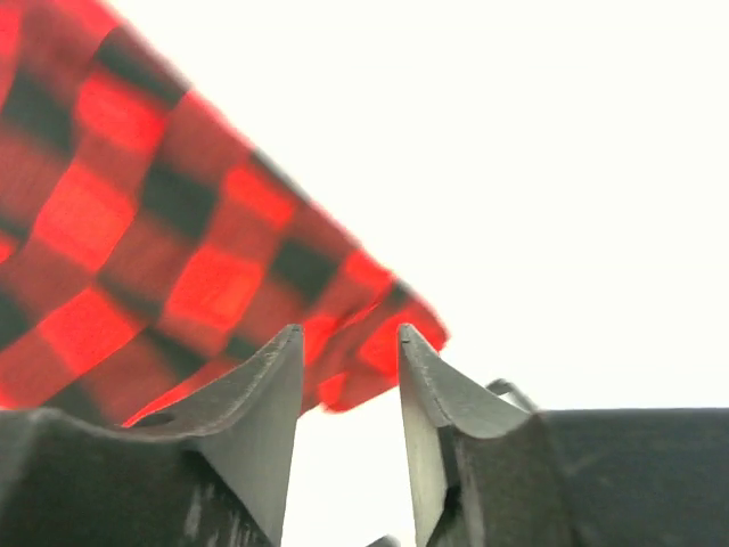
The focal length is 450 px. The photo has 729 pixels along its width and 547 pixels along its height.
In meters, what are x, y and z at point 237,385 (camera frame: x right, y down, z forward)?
(-0.027, 0.023, 0.093)

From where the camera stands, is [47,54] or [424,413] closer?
[424,413]

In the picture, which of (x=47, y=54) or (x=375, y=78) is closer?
(x=47, y=54)

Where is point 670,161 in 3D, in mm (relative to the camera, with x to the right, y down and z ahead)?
(206, -78, 300)

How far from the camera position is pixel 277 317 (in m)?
0.27

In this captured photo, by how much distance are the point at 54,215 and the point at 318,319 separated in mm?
154

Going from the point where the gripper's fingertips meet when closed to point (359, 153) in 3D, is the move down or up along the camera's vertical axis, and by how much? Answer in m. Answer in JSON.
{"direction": "up", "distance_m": 0.093}

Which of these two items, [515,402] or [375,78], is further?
[515,402]

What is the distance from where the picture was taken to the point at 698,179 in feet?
1.01

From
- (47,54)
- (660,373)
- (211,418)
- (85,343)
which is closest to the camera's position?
(211,418)

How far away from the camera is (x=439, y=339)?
297 mm

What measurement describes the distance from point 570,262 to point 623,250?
42 millimetres

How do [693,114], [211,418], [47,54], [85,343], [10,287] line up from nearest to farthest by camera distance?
[211,418] → [47,54] → [10,287] → [85,343] → [693,114]

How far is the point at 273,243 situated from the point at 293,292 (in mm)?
32

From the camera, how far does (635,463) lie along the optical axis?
0.103 feet

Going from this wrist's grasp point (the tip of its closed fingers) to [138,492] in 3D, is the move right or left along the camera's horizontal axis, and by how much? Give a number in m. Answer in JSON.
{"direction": "left", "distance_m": 0.019}

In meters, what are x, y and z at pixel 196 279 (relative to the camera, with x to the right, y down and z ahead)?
(-0.099, 0.002, 0.259)

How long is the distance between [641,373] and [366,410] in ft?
0.72

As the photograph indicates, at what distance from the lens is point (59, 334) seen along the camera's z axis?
0.26 meters

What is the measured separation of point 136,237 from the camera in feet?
0.81

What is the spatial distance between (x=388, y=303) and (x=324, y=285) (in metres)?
0.04

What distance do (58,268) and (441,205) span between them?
8.86 inches

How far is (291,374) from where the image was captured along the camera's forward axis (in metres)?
0.12

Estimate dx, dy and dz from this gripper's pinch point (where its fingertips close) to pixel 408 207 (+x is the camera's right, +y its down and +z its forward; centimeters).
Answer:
(3.2, -6.2, 13.1)

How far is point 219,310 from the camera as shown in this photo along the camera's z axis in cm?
26.7

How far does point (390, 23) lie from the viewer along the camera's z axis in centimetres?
25.0

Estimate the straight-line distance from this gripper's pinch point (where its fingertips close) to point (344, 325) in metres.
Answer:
0.13
